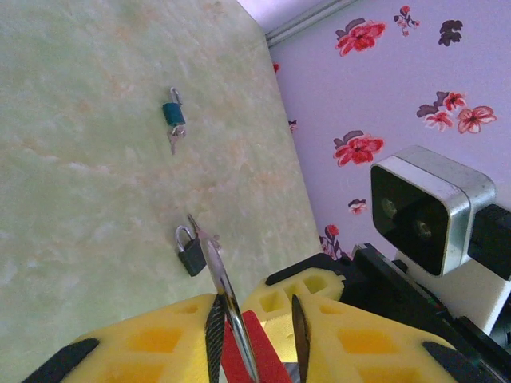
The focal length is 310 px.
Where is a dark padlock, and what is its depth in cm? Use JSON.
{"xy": [190, 254], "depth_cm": 31.9}
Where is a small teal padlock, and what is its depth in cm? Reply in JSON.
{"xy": [172, 112], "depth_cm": 36.4}
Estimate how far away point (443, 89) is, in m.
0.678
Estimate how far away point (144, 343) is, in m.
0.070
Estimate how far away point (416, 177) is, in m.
0.122
